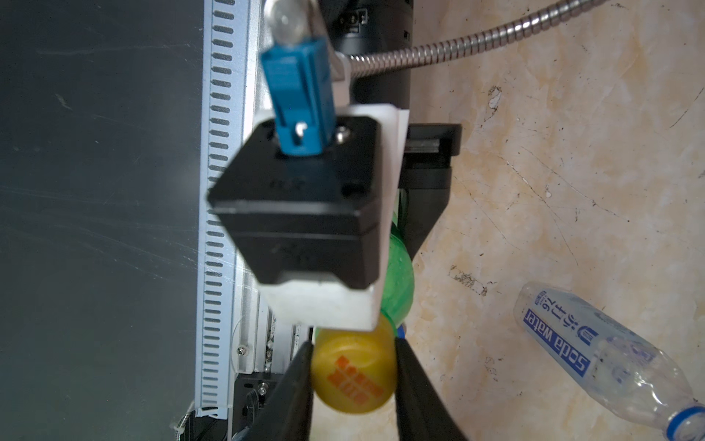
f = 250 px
For someone opposite the camera, to bring the bottle at 625,372 closer to the yellow cap at 353,362, should I say move it to your left or right?
A. left
B. right
B
Making a collage where they overlap and the real depth order is kept, which of the bottle at 625,372 or the yellow cap at 353,362 goes behind?
A. the yellow cap
B. the bottle
B
To hide the bottle at 625,372, which half of the photo should you cover, the right or left?
A. left
B. right
B
A robot reported the yellow cap at 353,362 as the more distant object compared with the bottle at 625,372. Was that report accurate?
A. no
B. yes
A
